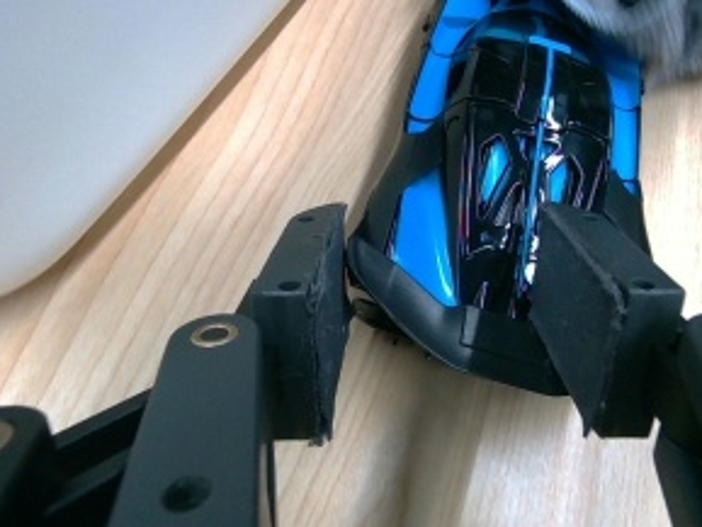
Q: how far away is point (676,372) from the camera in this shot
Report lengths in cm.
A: 6.7cm
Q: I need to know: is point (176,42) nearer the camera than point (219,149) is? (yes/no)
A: Yes
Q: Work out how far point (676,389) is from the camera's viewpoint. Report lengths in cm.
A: 6.7cm
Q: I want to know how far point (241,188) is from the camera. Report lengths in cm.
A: 14.8cm
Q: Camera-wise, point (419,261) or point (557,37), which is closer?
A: Point (419,261)
